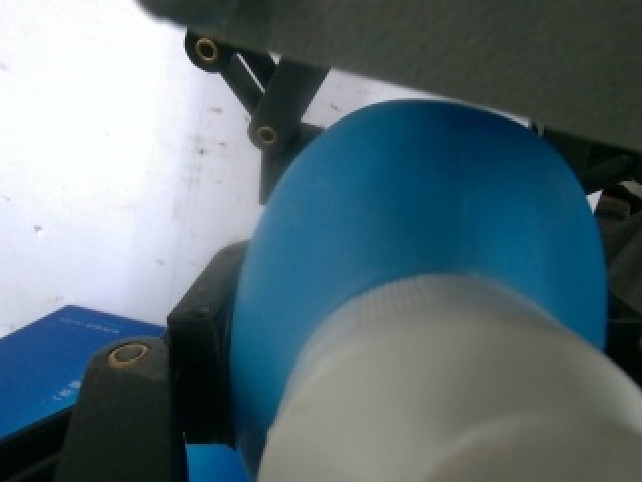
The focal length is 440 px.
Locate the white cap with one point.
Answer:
(474, 392)

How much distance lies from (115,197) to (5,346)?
12.4cm

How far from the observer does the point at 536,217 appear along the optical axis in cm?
7.9

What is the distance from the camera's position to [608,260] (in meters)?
0.44

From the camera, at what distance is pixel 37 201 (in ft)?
1.15

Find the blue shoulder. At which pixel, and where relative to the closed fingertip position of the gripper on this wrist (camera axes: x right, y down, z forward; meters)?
(416, 219), offset (0.002, -0.011, -0.037)

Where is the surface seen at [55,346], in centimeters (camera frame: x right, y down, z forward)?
(-18.1, 7.2, 30.4)

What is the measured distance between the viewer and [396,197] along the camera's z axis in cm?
7.8

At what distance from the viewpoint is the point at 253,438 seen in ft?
0.29

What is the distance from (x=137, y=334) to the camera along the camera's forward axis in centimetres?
34.4

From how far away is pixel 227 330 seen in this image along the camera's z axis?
94mm

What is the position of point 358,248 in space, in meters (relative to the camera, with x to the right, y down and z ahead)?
(0.007, 0.001, 0.077)

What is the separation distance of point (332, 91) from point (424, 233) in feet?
0.85

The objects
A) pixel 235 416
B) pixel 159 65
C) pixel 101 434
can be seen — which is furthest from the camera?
pixel 159 65

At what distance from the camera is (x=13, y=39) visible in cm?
32.3

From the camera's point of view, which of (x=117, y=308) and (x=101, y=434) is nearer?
(x=101, y=434)

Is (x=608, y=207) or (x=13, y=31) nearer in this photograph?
(x=13, y=31)

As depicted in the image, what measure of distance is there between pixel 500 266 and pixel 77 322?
34.9cm

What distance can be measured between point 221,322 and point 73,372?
240 millimetres
